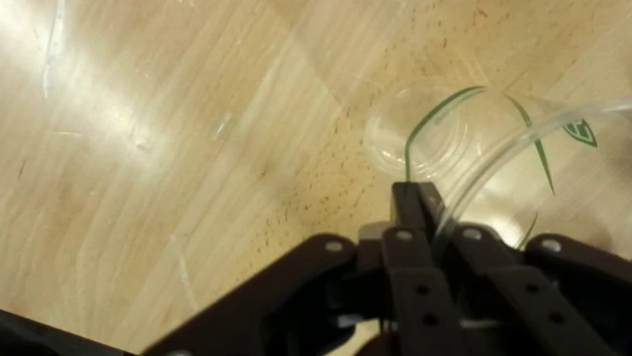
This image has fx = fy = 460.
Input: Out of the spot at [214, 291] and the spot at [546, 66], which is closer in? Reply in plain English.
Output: Should be the spot at [546, 66].
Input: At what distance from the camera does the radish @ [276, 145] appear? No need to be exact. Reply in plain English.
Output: I can't see the radish here.
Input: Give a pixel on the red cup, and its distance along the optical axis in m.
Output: This photo doesn't show any red cup.
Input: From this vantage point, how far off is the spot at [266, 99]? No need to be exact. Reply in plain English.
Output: I'd estimate 0.24 m.
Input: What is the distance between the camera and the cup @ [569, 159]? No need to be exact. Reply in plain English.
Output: 0.25 m or so.
